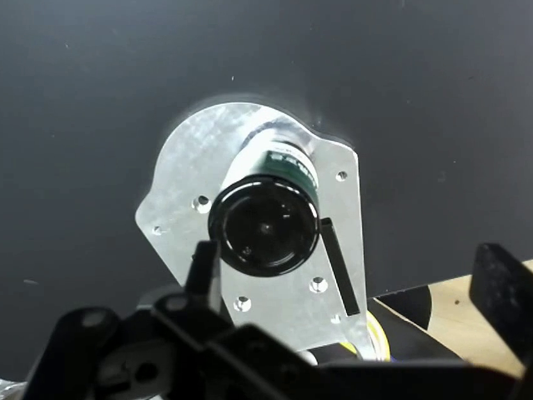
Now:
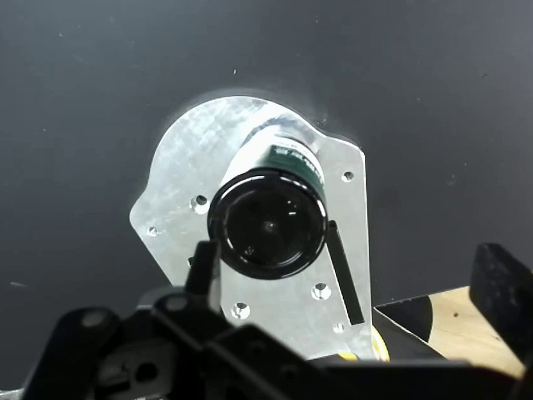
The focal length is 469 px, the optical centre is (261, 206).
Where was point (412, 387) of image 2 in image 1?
on the gripper
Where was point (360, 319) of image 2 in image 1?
[355, 310]
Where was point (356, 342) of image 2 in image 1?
[353, 332]
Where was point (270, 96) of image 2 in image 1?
[267, 102]
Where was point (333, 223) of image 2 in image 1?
[328, 220]
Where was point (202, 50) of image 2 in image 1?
[201, 58]
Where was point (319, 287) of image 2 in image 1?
[316, 281]
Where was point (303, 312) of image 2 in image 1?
[302, 305]
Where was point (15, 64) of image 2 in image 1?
[23, 74]
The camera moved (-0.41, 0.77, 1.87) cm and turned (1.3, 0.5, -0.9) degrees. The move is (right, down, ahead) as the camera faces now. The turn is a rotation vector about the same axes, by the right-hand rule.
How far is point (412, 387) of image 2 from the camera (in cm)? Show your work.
Match in image 1: it moves with the camera, so can't triangulate
Depth ~ 9.0 cm
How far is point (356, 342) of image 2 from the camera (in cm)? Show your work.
Match in image 1: (353, 332)
Lens distortion: small
Corrected for the turn = (353, 332) rotated by (-1.3, -0.5, 0.9) degrees = (347, 345)
Disparity in x = 347 - 356 = -9 px, too small to triangulate
Depth ~ 39.8 cm
